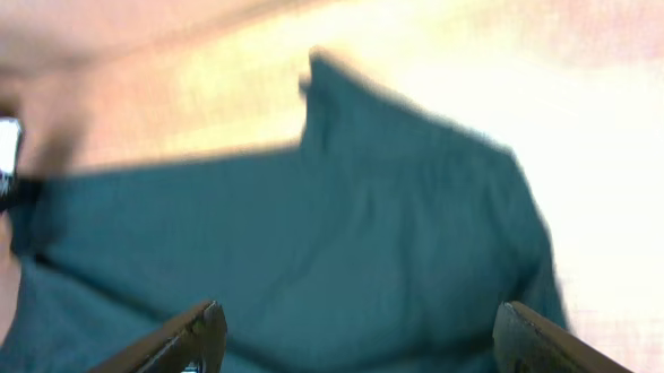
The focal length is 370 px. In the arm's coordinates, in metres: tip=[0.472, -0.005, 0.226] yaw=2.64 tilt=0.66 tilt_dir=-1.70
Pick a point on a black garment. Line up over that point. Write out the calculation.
Black garment: at (360, 239)
Where the gripper would land: (432, 275)
Offset right in the image ≈ -0.065 m
Offset up in the image ≈ 0.032 m
Image right, in the arm's axes = (cos(yaw), sin(yaw)) = (cos(2.64), sin(2.64)) = (-0.877, 0.481)
Image up, in the arm's axes = (-sin(yaw), cos(yaw)) = (-0.481, -0.877)
Move = offset right * image right + offset up * image up = -0.065 * (-0.877, 0.481) + 0.032 * (-0.481, -0.877) = (0.042, -0.059) m
Goal = tip + move = (0.472, -0.005) + (0.042, -0.059) = (0.514, -0.064) m
Length of the move = sqrt(0.042^2 + (-0.059)^2) = 0.072 m
Lined up before moving (within 0.02 m)? 0.072 >= 0.02, so no
